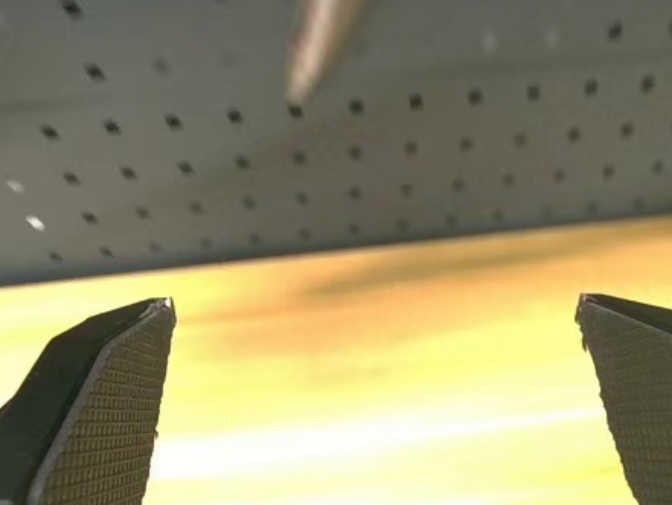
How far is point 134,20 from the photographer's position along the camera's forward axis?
0.664ft

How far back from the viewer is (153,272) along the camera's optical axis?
1.000 feet

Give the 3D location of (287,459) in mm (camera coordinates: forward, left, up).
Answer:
(242, 20, -84)

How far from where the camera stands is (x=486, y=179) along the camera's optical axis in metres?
0.277

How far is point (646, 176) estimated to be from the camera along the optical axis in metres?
0.284

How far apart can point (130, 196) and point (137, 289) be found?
5.2 cm

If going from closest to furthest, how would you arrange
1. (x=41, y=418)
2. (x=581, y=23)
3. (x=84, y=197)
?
(x=41, y=418)
(x=581, y=23)
(x=84, y=197)

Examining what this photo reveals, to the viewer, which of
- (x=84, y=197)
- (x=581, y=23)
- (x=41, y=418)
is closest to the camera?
(x=41, y=418)

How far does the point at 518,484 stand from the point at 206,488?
0.122 m

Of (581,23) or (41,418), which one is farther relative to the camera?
(581,23)

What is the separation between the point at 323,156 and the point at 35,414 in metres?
0.203

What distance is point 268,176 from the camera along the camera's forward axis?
264mm

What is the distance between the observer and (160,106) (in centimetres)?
23.0

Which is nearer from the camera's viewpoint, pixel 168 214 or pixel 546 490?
pixel 546 490

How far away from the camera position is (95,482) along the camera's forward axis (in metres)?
0.070

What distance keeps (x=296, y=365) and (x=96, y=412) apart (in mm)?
199

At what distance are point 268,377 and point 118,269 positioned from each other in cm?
10.0

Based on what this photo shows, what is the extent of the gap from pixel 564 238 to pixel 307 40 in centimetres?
16.8

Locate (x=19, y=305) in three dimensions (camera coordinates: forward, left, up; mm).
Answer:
(292, 156, -26)

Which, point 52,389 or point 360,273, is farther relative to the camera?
point 360,273

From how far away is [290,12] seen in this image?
0.674 ft

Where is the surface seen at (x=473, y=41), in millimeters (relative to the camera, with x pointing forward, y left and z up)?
(221, -50, 77)

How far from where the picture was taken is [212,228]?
0.936 ft
